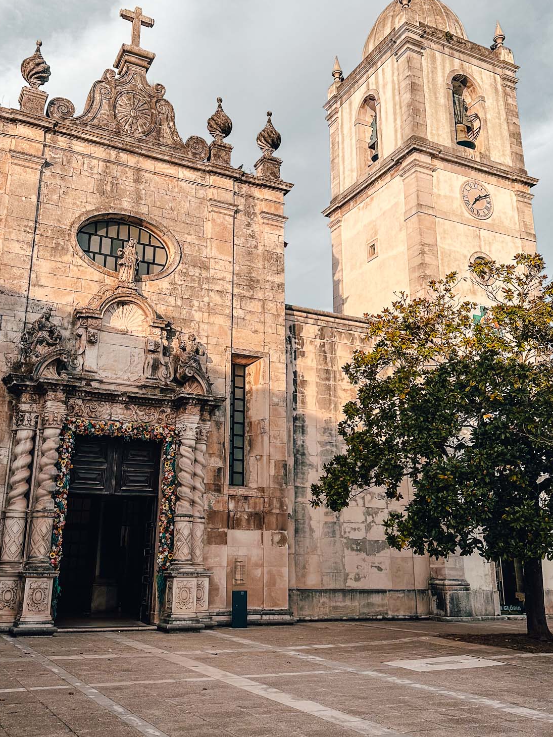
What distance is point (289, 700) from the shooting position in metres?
9.50

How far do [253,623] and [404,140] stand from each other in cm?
1801

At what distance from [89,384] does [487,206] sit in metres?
17.6

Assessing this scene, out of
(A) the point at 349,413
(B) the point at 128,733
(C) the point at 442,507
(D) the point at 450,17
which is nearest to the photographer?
(B) the point at 128,733

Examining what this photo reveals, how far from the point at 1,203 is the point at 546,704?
16071 millimetres

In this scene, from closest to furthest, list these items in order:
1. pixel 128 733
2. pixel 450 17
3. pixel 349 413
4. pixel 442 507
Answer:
1. pixel 128 733
2. pixel 442 507
3. pixel 349 413
4. pixel 450 17

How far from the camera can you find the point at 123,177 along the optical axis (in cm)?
1962

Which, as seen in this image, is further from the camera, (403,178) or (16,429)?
(403,178)

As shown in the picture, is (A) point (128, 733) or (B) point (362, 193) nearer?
(A) point (128, 733)

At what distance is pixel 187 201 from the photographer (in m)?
20.6

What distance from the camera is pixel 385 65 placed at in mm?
28658

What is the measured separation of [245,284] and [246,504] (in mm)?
6499

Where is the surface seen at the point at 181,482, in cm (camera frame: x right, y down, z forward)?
(-246, 291, 1782)

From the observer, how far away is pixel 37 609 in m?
15.4

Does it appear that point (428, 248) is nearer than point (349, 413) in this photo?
No

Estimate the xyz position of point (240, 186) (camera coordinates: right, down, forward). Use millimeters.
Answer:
(-1157, -5806, 21613)

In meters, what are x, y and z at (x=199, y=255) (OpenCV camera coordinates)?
(-2.31, -3.39, 20.35)

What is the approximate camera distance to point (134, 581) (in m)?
20.4

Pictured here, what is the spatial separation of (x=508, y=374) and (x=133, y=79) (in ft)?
46.7

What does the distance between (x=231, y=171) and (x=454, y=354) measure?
364 inches

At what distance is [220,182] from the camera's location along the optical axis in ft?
69.4

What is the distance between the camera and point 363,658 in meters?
13.5

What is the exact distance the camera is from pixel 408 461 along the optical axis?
16.5 metres
